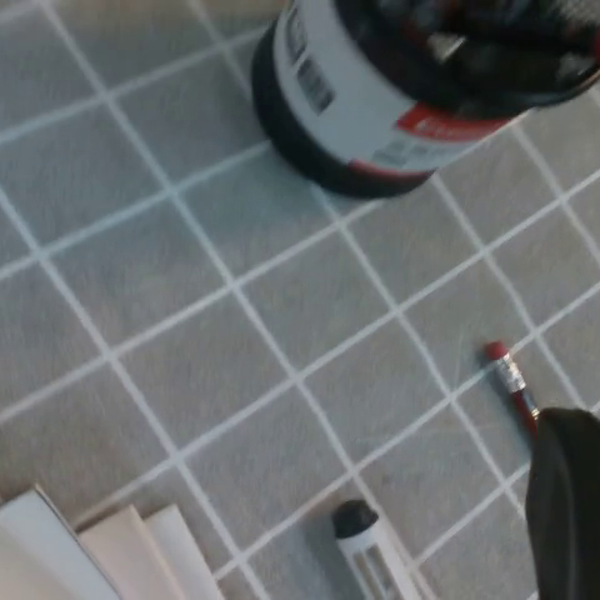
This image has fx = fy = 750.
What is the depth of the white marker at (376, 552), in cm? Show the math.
Actual span: about 1.6 cm
Endpoints: (349, 567), (394, 544)
Span in pixels = sqrt((394 - 349)^2 + (567 - 544)^2) = 51 px
Depth = focal length * actual span / span in pixels = 750 * 1.6 / 51 = 23.5 cm
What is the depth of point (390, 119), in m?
0.219
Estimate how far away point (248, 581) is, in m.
0.239
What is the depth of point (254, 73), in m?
0.267
